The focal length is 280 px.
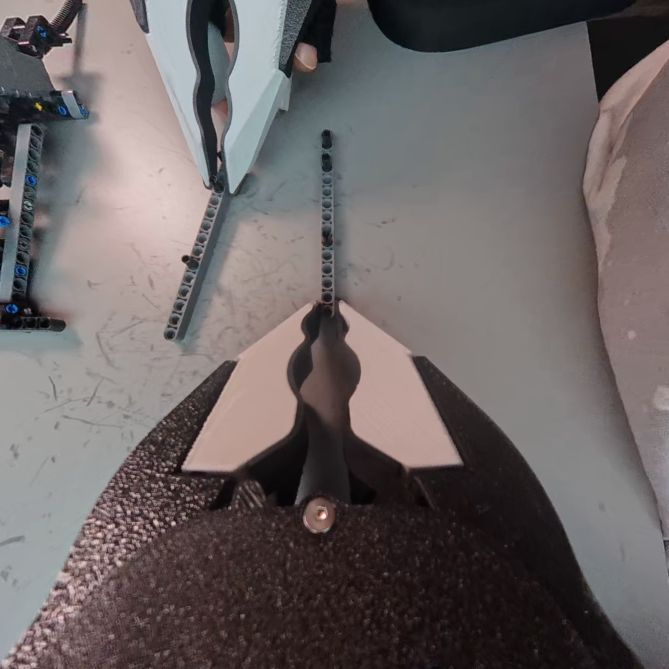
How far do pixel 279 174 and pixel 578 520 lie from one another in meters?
0.24

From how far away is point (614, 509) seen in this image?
0.409 feet

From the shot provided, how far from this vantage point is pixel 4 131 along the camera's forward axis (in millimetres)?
170

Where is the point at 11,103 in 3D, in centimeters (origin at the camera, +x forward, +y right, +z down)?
(17.1, -19.7, -14.1)

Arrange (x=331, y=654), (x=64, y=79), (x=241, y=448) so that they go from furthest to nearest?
1. (x=64, y=79)
2. (x=241, y=448)
3. (x=331, y=654)

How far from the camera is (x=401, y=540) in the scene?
0.159 ft

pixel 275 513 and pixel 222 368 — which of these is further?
pixel 222 368

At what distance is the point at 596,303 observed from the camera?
145 millimetres

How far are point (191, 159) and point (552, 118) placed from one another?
8.92 inches

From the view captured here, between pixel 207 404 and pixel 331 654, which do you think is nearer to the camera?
pixel 331 654

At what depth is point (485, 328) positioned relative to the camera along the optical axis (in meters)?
0.15

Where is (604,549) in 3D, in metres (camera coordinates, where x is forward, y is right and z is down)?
(0.122, 0.117, 0.093)

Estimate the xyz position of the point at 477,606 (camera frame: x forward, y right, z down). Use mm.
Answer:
(41, 21, 40)

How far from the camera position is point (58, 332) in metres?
0.16

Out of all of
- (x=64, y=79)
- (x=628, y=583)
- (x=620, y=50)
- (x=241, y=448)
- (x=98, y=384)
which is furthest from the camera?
(x=64, y=79)

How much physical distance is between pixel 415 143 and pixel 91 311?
22.0 centimetres

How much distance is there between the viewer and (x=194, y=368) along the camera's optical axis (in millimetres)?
153

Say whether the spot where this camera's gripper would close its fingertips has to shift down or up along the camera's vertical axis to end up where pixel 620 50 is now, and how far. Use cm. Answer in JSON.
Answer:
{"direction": "up", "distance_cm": 16.7}

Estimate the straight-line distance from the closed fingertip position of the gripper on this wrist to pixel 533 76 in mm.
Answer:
196

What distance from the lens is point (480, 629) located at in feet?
0.13

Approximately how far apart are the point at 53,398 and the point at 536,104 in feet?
1.08

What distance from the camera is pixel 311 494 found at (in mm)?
132

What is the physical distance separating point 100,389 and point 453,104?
270 mm

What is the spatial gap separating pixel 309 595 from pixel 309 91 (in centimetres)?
25.0

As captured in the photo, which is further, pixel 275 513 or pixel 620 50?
pixel 620 50

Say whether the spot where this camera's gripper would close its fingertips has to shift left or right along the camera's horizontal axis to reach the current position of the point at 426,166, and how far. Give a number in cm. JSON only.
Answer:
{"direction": "right", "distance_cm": 5.6}

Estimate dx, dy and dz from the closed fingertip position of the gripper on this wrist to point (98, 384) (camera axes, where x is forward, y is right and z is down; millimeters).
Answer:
(2, -130, 42)
